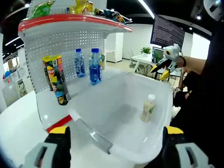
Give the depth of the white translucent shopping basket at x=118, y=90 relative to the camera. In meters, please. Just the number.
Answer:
0.483
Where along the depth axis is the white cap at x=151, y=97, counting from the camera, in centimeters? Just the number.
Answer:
37.3
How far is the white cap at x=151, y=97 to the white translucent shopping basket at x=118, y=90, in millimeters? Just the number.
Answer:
195
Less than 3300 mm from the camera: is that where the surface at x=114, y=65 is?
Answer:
No
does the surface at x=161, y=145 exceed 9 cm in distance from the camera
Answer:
Yes
